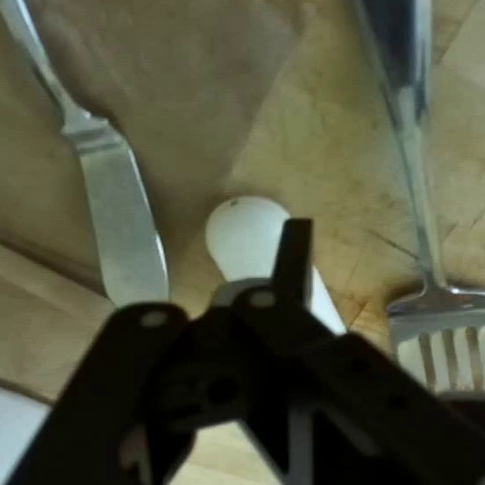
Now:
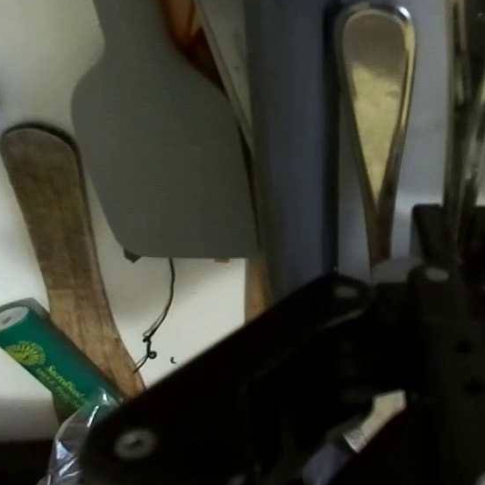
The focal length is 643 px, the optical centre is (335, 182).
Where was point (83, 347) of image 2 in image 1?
out of view
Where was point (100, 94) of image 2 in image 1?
out of view
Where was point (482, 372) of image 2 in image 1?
on the gripper
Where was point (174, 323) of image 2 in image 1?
out of view
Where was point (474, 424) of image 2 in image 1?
on the gripper
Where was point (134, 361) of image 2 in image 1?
out of view
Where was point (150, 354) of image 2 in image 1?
out of view
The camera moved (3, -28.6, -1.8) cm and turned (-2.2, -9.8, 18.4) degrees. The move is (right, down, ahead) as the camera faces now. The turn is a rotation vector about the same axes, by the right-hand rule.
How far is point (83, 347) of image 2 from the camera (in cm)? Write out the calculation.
Same point in image 1: out of view, so can't triangulate
Depth ≈ 30.3 cm
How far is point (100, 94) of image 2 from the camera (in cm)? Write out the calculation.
Same point in image 1: out of view, so can't triangulate
Depth ≈ 20.5 cm
